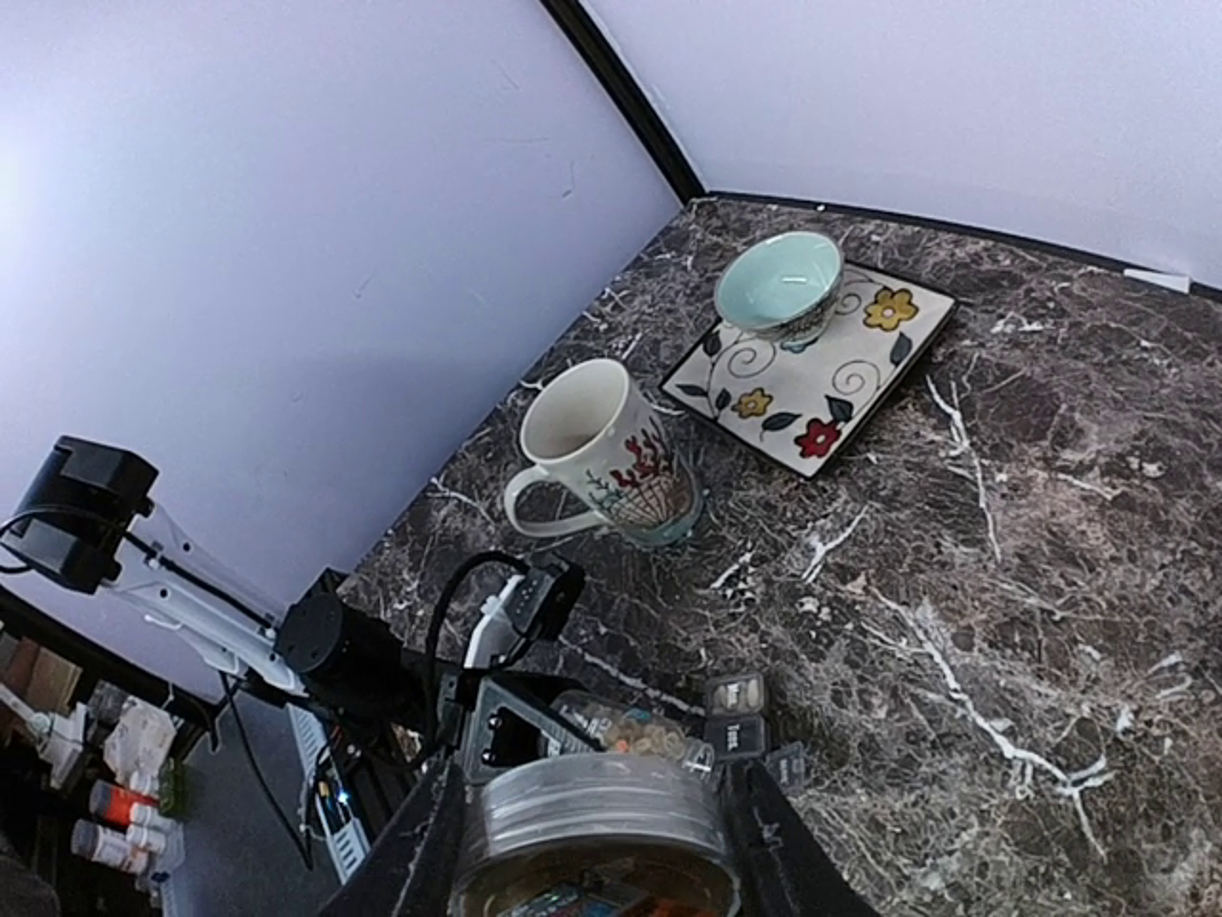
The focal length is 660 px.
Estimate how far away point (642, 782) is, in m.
0.076
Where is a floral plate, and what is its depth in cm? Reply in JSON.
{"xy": [787, 400], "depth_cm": 52.6}
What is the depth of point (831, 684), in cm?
37.9
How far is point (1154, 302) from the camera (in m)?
0.367
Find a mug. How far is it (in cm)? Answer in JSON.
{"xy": [613, 478], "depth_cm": 45.2}
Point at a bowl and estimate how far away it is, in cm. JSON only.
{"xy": [778, 291], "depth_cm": 55.9}
